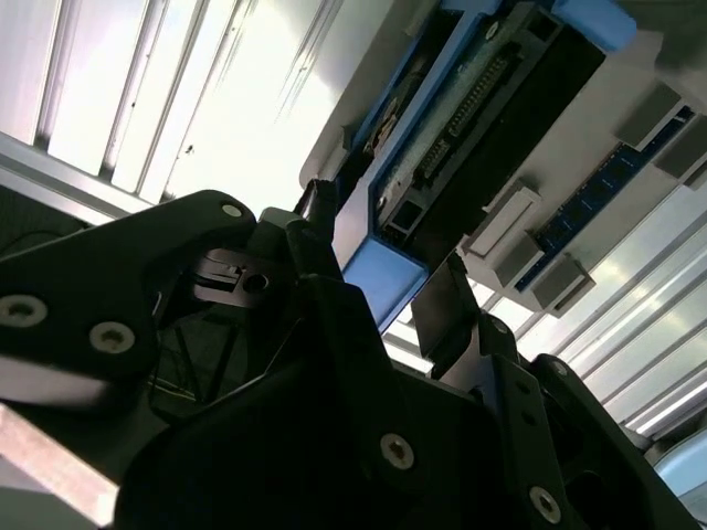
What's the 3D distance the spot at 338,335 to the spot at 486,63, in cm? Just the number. 7.5
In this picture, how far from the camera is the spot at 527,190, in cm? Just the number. 26.4
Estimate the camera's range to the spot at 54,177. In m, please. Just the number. 0.279
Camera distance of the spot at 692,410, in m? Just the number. 0.392
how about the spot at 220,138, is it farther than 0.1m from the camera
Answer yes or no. yes
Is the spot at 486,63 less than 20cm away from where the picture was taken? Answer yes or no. yes
